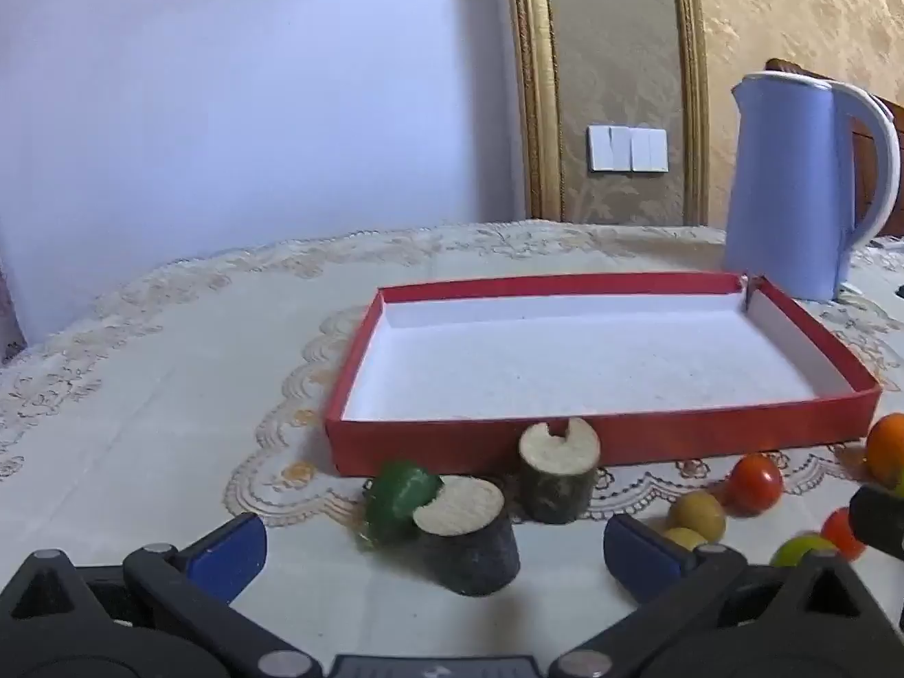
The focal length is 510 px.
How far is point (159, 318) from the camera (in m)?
0.497
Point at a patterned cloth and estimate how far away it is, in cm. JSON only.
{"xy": [173, 413], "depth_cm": 31.9}
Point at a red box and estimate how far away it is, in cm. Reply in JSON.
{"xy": [676, 366], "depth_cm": 31.5}
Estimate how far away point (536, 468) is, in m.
0.199
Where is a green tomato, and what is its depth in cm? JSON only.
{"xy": [787, 549], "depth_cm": 15.0}
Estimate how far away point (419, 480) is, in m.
0.207
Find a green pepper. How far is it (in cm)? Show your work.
Pixel: (402, 487)
Edges: (372, 543), (417, 465)
Apparent span = √((417 - 372)² + (543 - 465)²) = 90 px
Physical span ≈ 3.7 cm
Distance = focal length × physical span / apparent span = 510 × 3.7 / 90 = 21.0 cm
